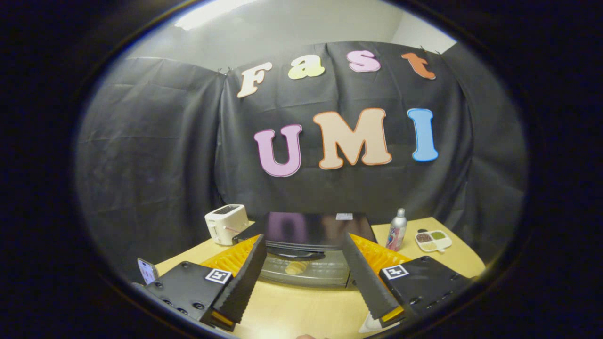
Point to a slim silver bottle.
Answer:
(396, 230)

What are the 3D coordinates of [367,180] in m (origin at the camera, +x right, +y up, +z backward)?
(0.307, -0.028, -0.715)

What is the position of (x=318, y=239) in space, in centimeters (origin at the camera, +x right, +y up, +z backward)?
(3.0, -16.1, -31.2)

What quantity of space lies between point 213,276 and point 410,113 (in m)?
0.901

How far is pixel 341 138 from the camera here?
714mm

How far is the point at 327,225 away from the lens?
382mm

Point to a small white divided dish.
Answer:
[433, 240]

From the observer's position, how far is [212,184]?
0.933m

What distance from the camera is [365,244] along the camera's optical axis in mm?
111

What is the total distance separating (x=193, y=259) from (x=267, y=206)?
0.577 meters

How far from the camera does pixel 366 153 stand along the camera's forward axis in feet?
2.274

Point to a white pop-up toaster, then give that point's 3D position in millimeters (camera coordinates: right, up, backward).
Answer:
[227,224], at (-330, -237, -567)

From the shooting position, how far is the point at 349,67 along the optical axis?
2.129 ft

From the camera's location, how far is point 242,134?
2.953 ft

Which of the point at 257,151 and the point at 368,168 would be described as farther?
the point at 257,151

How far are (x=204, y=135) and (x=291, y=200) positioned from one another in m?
0.764

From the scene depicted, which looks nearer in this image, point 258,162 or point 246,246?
point 246,246

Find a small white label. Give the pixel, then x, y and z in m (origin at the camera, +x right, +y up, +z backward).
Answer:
(344, 216), at (0.115, -0.140, -0.431)

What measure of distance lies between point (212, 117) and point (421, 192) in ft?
4.648

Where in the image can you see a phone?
(147, 270)

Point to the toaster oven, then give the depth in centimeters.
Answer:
(308, 245), 29.1 centimeters

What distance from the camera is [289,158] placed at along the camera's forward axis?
821mm

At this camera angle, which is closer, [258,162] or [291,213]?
[291,213]
